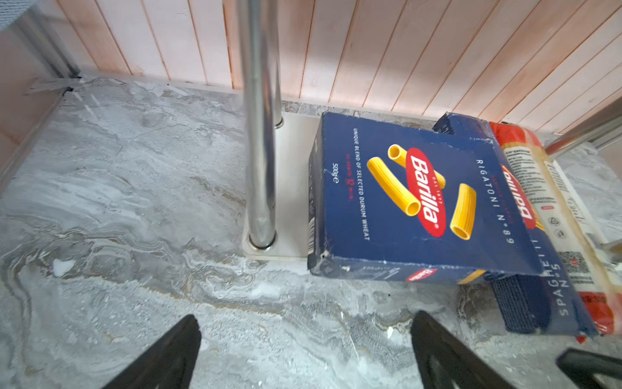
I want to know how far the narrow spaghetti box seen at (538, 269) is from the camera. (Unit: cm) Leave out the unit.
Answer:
18.6
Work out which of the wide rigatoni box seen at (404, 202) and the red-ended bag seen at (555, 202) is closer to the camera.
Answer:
wide rigatoni box
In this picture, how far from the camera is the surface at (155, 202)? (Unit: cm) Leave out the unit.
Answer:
29.3
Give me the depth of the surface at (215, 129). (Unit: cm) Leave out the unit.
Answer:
36.3
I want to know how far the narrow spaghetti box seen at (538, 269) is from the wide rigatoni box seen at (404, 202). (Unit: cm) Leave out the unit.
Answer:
12.6
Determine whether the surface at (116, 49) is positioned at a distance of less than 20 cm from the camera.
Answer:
Nope.
